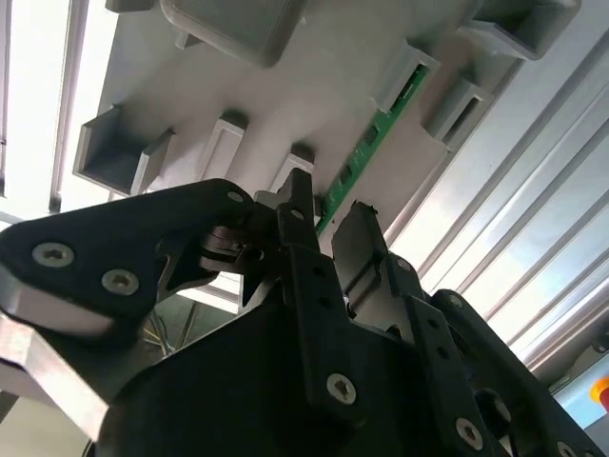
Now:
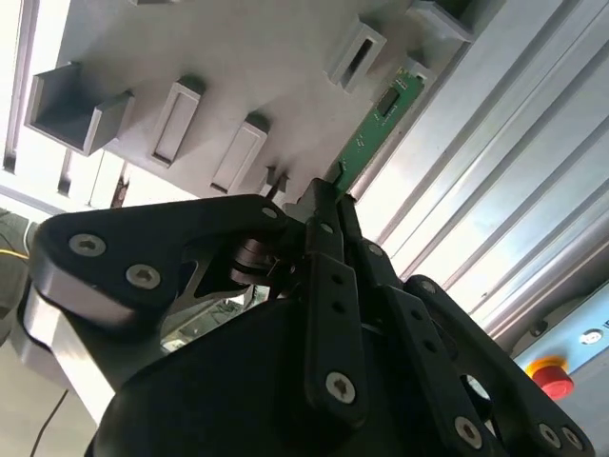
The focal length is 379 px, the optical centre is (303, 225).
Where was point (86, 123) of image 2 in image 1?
[131, 167]
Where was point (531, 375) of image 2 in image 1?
[600, 394]
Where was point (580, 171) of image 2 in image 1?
out of view
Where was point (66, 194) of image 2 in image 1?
hidden
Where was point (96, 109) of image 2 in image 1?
[143, 154]
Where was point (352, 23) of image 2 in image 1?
[401, 48]
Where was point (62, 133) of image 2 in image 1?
[106, 178]
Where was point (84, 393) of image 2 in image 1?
on the gripper
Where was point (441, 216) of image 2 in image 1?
[494, 233]
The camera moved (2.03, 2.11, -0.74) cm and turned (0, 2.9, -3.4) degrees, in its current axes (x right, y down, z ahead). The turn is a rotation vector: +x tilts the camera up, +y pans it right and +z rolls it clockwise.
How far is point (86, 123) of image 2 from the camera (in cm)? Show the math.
Match in image 1: (131, 167)
Lens distortion: small
With the camera's turn undone = (131, 167) rotated by (0, -2.9, 3.4) degrees = (111, 155)
Parallax in y = 155 - 123 = 32 px
Pixels from centre = 155 - 225 = -70 px
Depth = (focal length * move down - pixels from centre * move ahead) / parallax = (379 * 2.11 - (-70) * (-0.74)) / 32 = (799.69 - 51.8) / 32 = 747.89 / 32 = 23.4 cm
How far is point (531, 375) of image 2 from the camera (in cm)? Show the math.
Match in image 1: (600, 394)
Lens distortion: small
With the camera's turn undone = (600, 394) rotated by (0, -2.9, 3.4) degrees = (560, 404)
Parallax in x = 560 - 531 = 29 px
Pixels from centre = 560 - 303 = 257 px
Depth = (focal length * move right - pixels from centre * move ahead) / parallax = (379 * 2.03 - 257 * (-0.74)) / 29 = (769.37 - (-190.18)) / 29 = 959.55 / 29 = 33.1 cm
